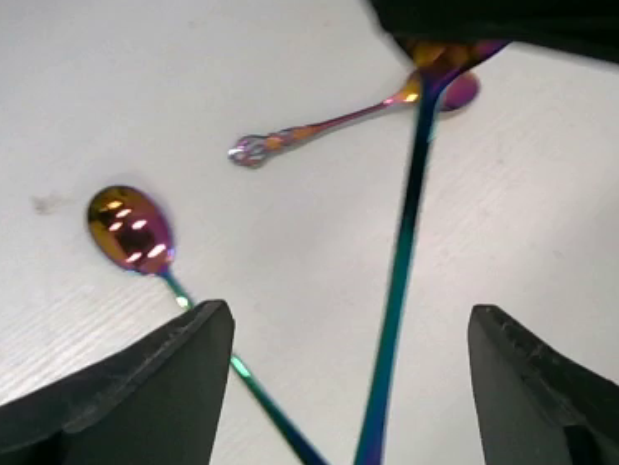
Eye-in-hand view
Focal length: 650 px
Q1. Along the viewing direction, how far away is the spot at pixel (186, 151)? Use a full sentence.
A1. The spot at pixel (186, 151) lies at roughly 15.7 inches from the camera.

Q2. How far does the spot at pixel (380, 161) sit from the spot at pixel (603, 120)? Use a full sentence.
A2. A straight line from the spot at pixel (603, 120) to the spot at pixel (380, 161) would be 6.0 inches long.

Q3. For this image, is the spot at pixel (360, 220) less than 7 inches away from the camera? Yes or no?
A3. No

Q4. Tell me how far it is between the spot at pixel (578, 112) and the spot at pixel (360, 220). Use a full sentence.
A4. As the crow flies, the spot at pixel (578, 112) to the spot at pixel (360, 220) is 6.4 inches.

